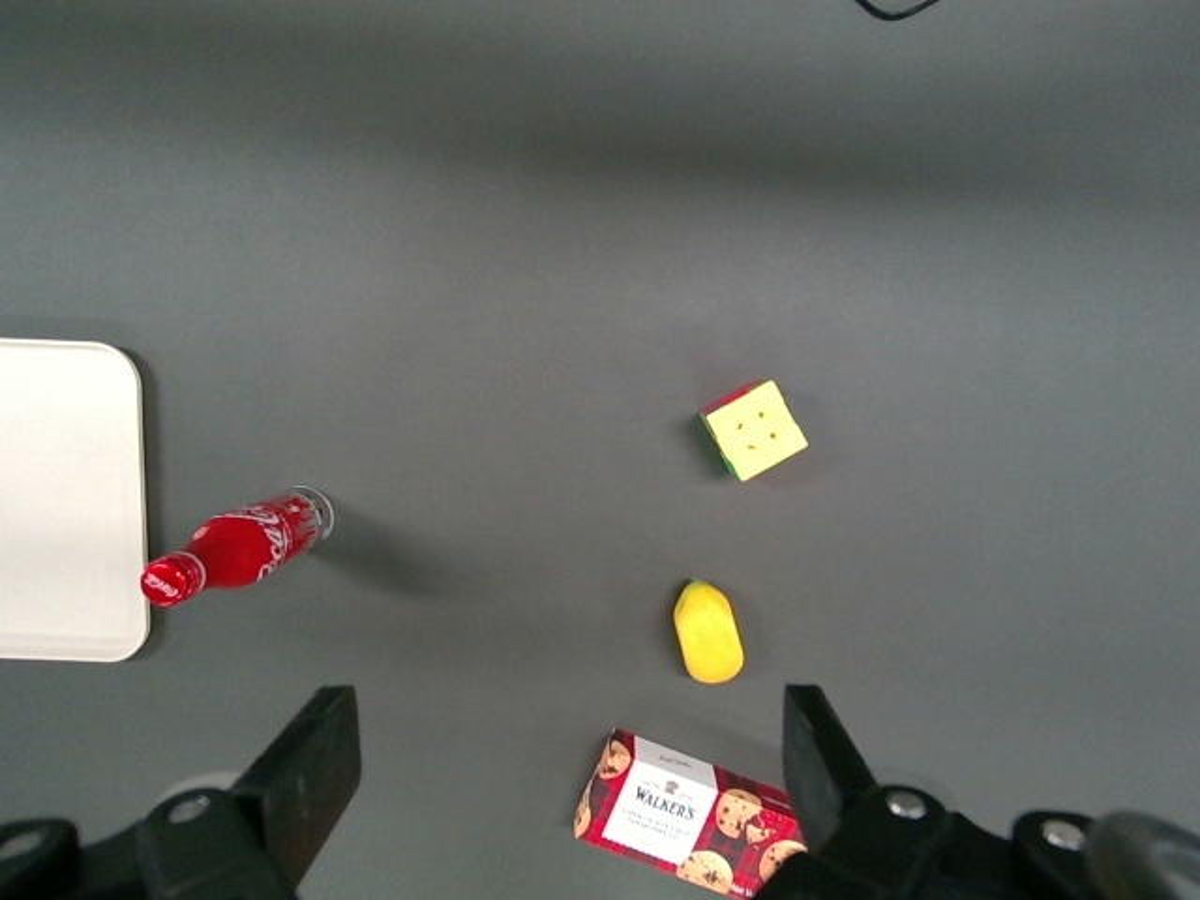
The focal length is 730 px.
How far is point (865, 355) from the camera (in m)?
0.590
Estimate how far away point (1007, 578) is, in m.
0.612
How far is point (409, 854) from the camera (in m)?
0.636
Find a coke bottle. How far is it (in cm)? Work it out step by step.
Location: (248, 542)
Endpoints: (224, 512), (248, 583)
Apparent size = √((248 - 224)² + (583 - 512)²) = 75 px
Physical size ≈ 5.2 cm
Distance from the camera = focal length · physical size / apparent size = 730 · 5.2 / 75 = 50.6 cm
